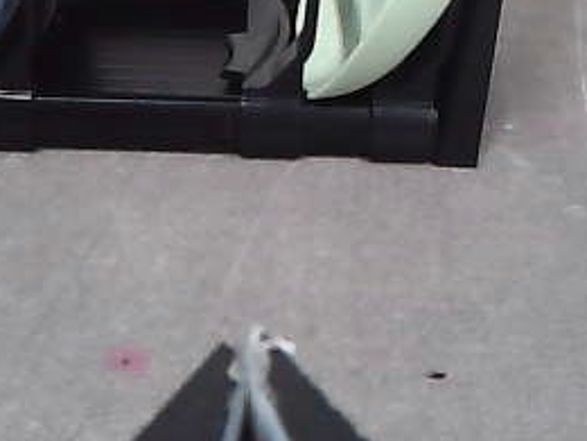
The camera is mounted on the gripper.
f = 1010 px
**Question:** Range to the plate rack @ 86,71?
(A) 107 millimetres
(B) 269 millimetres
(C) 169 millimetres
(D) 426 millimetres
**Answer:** (D)

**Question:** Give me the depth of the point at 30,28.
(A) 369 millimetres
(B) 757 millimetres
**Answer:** (A)

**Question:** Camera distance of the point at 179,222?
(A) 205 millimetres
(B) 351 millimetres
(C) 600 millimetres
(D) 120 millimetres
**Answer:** (B)

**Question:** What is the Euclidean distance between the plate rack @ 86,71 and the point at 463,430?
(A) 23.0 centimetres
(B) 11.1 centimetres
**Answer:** (A)

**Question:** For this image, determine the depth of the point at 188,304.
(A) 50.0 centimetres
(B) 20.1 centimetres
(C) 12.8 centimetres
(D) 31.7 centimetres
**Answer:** (D)

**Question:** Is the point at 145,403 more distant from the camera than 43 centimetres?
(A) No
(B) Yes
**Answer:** (A)

